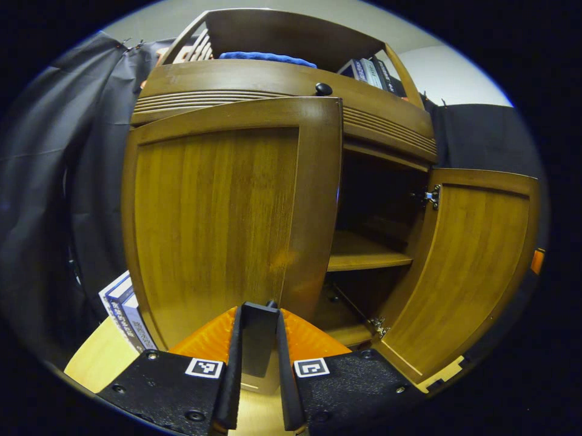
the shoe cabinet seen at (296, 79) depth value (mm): 214
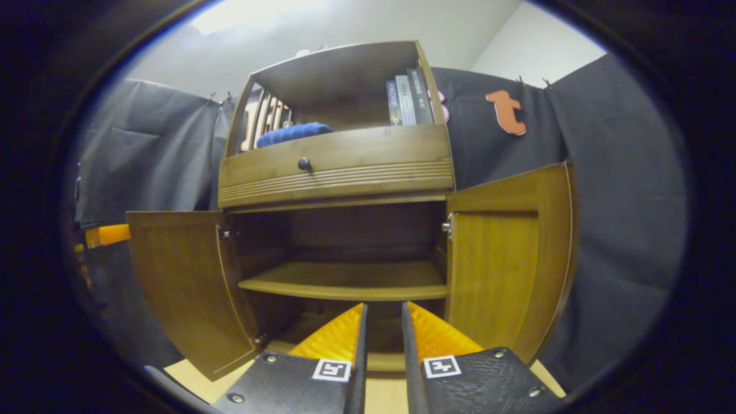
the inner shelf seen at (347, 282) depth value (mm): 470
